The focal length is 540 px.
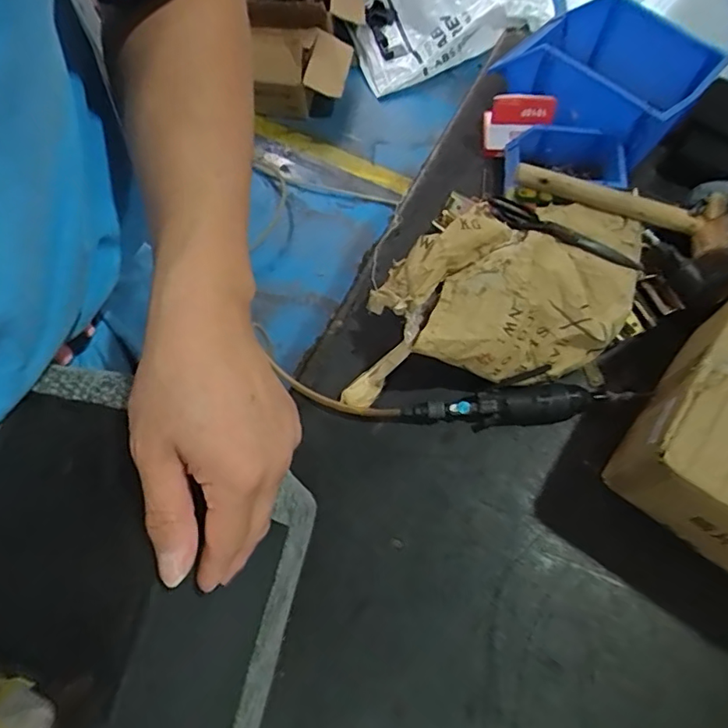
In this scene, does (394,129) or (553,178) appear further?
(394,129)

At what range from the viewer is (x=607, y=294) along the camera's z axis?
73.5 centimetres

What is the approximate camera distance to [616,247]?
743 mm

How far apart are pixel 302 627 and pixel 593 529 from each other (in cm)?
38.8

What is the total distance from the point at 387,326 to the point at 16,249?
0.576m

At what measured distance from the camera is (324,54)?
1.301 metres

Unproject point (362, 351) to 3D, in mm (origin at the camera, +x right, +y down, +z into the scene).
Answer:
(-3, -18, 793)

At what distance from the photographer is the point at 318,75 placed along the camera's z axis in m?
1.297

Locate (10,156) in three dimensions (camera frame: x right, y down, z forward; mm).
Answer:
(-140, -82, 213)

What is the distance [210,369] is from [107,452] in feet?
0.277

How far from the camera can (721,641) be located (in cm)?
64.8

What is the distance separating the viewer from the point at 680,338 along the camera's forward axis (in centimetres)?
74.3

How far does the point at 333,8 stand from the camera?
1.359 m

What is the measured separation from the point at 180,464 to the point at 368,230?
1095 millimetres

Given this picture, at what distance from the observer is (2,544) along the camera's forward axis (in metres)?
0.271

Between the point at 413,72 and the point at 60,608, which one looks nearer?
the point at 60,608

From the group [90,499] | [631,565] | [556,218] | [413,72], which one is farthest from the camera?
[413,72]

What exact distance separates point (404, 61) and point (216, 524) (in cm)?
134.9

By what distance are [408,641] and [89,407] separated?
0.531 m

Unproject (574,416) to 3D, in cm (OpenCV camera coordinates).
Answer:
(28.4, 7.1, 72.5)

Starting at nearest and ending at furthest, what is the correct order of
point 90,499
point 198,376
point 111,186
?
point 198,376 → point 90,499 → point 111,186

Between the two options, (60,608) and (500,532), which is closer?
(60,608)

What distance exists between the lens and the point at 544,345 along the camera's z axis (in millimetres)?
723
